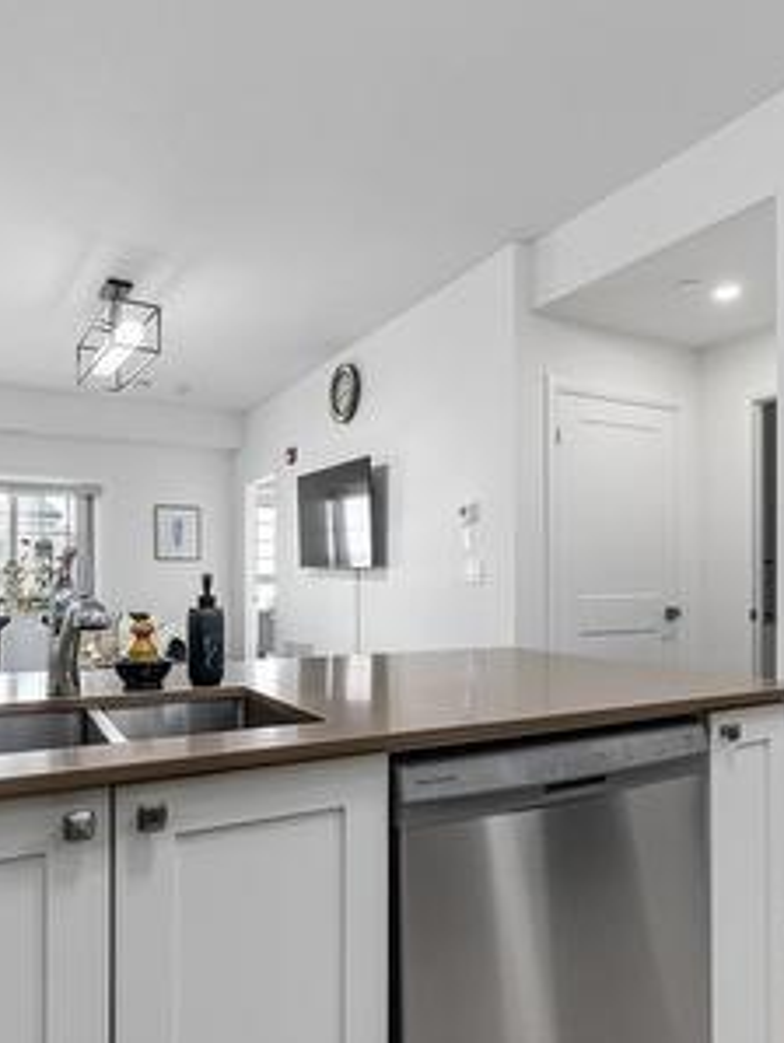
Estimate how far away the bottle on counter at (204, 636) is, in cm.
160.8
